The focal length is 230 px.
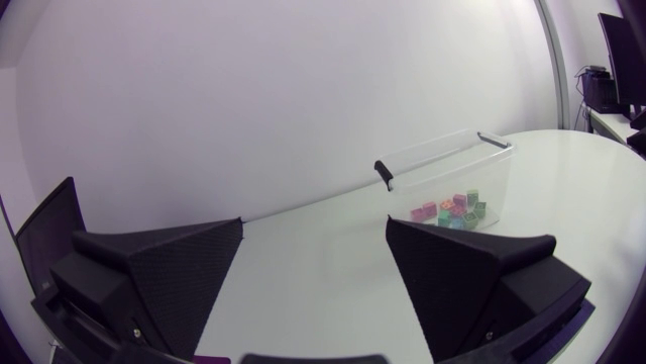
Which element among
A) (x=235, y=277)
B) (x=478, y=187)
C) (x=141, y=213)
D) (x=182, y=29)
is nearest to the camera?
(x=478, y=187)

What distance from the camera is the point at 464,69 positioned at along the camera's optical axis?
0.697 metres

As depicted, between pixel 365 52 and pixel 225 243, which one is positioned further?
pixel 365 52

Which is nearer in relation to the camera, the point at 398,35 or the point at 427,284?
the point at 427,284

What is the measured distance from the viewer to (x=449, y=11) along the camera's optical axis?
2.048ft

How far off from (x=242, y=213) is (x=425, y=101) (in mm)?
794

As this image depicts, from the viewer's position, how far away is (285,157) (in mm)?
770

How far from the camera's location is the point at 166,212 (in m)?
0.816

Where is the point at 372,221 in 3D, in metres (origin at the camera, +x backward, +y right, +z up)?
(-0.584, 0.159, -0.152)

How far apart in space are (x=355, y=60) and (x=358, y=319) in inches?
27.82

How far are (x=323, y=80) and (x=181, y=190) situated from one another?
2.205 feet

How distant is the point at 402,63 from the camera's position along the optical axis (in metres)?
0.691

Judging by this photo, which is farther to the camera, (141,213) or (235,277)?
(141,213)

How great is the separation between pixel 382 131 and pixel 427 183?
0.454m

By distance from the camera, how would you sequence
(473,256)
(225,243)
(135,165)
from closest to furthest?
1. (473,256)
2. (225,243)
3. (135,165)

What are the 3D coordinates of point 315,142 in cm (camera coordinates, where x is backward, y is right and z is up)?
(-76.0, 0.7, 7.6)

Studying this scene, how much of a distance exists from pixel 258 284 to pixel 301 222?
10.39 inches

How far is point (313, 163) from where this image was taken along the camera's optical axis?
30.76 inches

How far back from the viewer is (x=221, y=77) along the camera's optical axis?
678 mm

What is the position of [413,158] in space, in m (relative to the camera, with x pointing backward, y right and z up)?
(-0.499, 0.233, 0.015)

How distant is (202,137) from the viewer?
73.4cm

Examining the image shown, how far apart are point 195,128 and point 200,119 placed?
0.128 feet

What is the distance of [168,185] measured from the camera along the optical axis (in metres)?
0.781
